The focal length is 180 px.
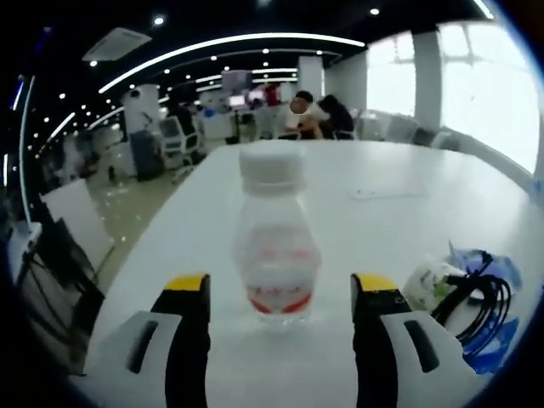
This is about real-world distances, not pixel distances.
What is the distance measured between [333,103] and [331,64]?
424.5 cm

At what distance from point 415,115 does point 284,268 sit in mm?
3357

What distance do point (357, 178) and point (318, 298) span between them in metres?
0.37

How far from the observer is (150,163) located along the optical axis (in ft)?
8.35

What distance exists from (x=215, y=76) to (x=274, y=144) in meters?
5.90

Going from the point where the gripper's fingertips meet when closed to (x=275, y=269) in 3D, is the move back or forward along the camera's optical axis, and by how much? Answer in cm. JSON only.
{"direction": "back", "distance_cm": 3.1}

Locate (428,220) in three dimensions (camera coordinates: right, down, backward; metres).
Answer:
(0.313, 0.043, -0.279)

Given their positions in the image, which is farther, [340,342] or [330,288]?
[330,288]

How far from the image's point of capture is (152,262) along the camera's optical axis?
22.7 centimetres

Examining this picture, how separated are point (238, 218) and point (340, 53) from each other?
576.1cm

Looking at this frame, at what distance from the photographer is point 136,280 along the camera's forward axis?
19.0cm

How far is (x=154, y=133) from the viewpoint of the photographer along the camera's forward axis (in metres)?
2.39

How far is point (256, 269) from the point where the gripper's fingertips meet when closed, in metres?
0.04

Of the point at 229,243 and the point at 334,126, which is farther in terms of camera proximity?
the point at 334,126

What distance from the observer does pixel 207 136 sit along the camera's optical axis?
155.67 inches

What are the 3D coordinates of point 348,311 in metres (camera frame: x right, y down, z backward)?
(0.077, 0.124, -0.161)

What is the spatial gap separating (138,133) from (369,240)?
334.8 centimetres

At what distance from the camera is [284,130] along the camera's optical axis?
2.10 meters

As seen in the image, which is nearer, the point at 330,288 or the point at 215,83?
the point at 330,288

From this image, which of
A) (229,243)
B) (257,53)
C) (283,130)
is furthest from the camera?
(257,53)

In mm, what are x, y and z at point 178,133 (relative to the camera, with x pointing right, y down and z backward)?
(-1387, -917, -2077)

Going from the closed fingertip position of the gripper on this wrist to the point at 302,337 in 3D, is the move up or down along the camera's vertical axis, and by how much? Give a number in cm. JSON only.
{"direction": "down", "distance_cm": 8.8}

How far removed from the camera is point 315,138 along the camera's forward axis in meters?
2.20

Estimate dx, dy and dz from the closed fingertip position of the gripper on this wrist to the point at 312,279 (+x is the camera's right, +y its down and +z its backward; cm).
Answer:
(2.4, 0.0, 1.9)

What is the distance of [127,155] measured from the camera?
8.979 ft

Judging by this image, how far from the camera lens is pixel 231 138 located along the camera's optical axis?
11.542ft

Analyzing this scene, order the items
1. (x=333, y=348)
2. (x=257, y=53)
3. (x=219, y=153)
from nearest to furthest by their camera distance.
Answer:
(x=333, y=348)
(x=219, y=153)
(x=257, y=53)
